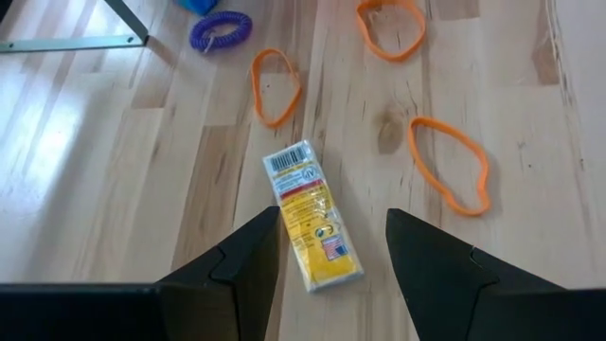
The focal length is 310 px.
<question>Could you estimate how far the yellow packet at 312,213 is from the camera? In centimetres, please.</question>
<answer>19.9</answer>
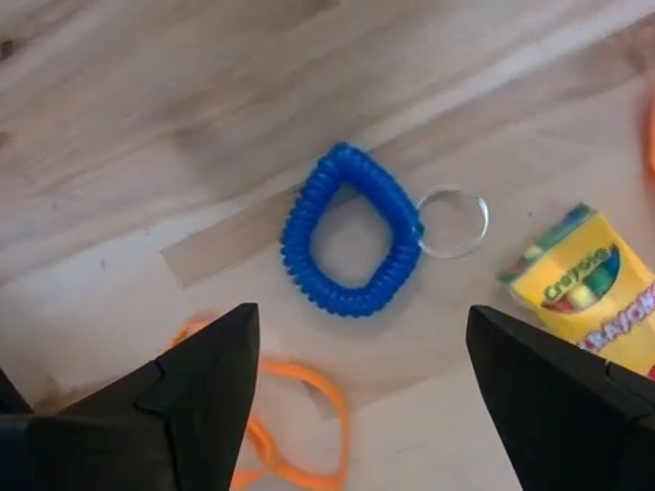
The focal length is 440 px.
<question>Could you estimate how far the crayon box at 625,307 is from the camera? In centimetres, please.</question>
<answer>14.1</answer>
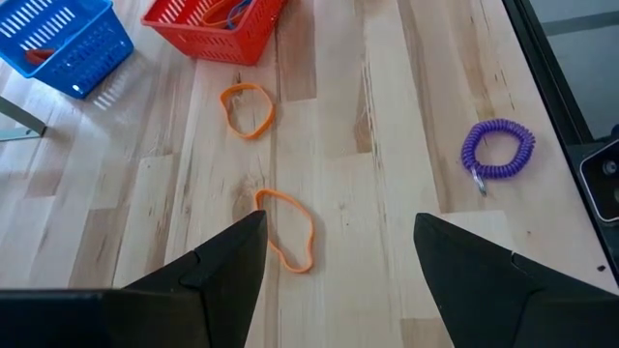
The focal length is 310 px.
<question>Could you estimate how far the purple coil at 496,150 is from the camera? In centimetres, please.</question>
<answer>23.8</answer>
